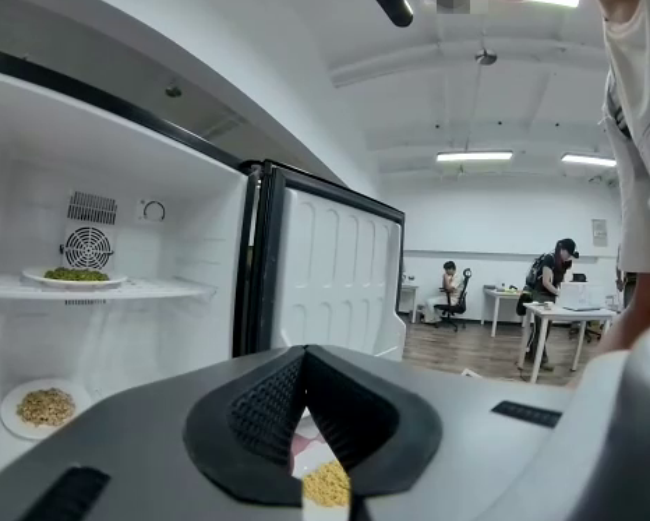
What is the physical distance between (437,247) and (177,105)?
5084 millimetres

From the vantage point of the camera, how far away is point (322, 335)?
0.403 metres

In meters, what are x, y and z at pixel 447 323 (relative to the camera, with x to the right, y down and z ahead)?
(2.392, 1.248, 3.820)

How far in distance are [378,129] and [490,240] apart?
3076 mm

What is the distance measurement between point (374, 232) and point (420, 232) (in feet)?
13.734

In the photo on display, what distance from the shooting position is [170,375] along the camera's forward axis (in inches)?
13.90

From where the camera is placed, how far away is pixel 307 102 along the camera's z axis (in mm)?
1837

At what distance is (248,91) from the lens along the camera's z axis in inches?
45.37

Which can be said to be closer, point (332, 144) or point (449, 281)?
point (332, 144)

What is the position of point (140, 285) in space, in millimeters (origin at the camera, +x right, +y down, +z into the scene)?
(-290, 46, 262)

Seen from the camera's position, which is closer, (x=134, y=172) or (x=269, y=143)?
(x=134, y=172)

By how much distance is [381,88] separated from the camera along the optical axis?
230.6 cm

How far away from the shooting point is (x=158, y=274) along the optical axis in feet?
1.213

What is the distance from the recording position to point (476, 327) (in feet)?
11.706

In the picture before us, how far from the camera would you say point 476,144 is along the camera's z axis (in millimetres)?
3037

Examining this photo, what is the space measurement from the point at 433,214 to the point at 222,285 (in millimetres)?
4618

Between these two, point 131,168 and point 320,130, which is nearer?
point 131,168

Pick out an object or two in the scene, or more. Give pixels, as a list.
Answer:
- fridge (85, 303)
